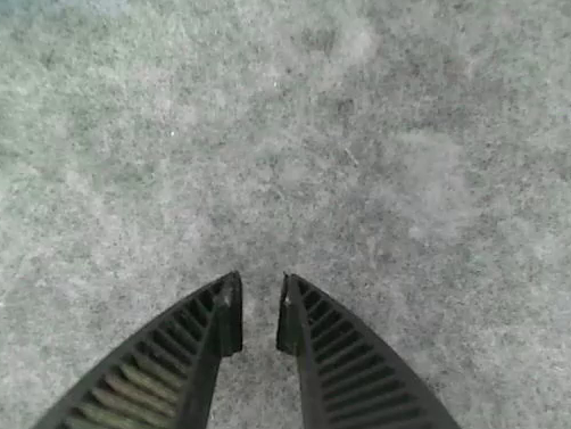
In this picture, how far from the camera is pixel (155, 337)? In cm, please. 10 centimetres
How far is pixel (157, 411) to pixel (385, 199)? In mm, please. 83 millimetres
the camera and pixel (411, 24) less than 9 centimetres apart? no
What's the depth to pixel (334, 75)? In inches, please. 6 inches
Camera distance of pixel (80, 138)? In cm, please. 14 centimetres
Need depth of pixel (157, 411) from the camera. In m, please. 0.09 metres
